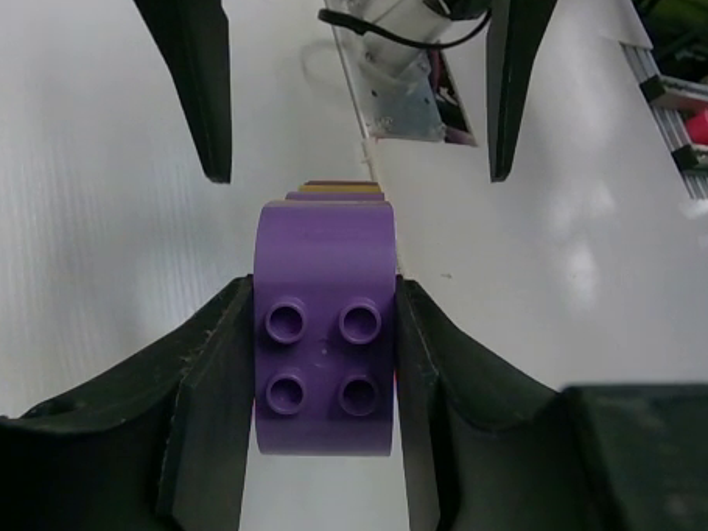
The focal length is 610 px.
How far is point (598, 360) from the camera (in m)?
0.534
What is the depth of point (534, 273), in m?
0.535
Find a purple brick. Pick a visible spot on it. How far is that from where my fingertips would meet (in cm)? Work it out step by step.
Where the fingertips would meet: pixel (325, 296), depth ≈ 14.9 cm
Purple brick: pixel (324, 259), depth ≈ 13.7 cm
Ahead = object depth − fingertip depth = 13.7 − 14.9 = -1.2 cm
Right of the fingertips ≈ 0.0 cm
Down from the fingertips ≈ -1.0 cm
Total distance = √(ahead² + right² + down²) = √((-1.2)² + 0.0² + (-1.0)²) = 1.6 cm
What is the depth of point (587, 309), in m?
0.555
